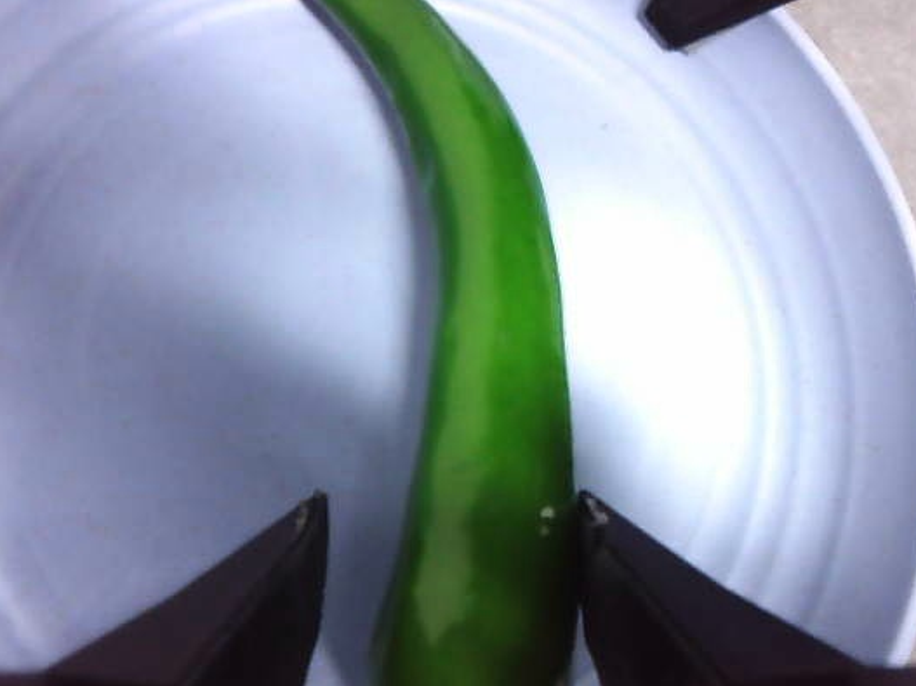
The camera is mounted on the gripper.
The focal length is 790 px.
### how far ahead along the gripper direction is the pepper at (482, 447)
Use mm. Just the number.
5

